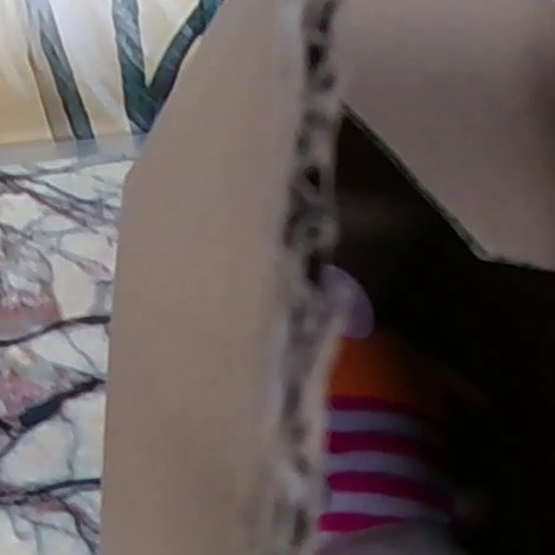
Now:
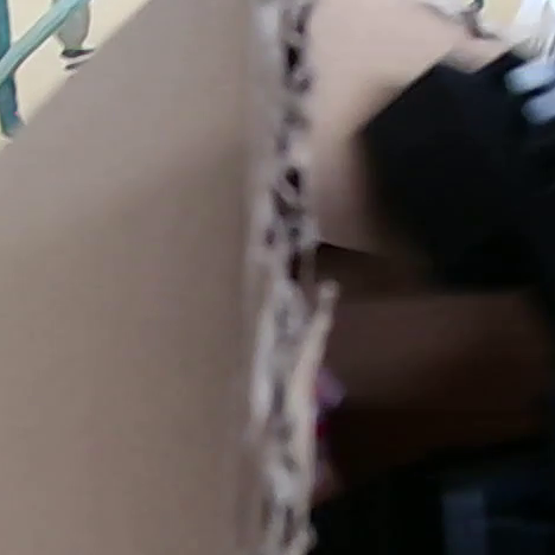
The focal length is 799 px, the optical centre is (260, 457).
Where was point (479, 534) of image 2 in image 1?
moved
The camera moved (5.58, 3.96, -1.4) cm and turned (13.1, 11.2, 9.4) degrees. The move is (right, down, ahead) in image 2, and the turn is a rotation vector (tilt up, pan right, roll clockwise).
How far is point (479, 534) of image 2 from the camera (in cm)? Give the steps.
Same point in image 1: it moved, so can't triangulate
Depth by eye ≈ 12.6 cm
